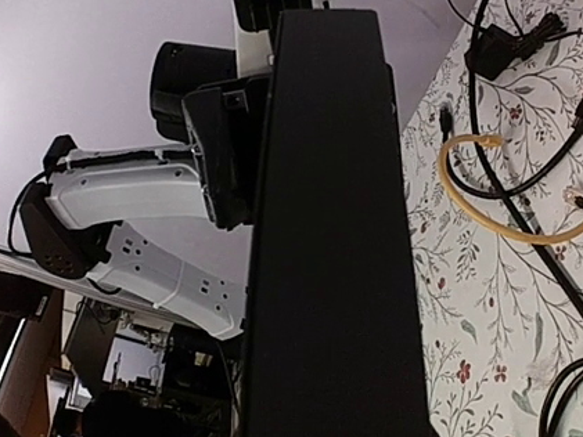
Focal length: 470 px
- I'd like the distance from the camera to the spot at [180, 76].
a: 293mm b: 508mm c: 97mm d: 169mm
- a
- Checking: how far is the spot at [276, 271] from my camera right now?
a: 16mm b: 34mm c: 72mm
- c
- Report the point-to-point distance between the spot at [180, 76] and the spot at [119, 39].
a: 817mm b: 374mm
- b
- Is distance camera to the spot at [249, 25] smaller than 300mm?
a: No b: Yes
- b
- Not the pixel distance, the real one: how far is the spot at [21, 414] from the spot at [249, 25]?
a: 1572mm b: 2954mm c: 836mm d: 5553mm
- d
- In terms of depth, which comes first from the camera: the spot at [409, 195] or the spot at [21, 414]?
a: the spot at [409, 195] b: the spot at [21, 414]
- a
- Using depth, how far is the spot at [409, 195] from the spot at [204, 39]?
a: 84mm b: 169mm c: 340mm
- c
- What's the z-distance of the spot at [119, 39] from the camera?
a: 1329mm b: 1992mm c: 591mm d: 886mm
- c
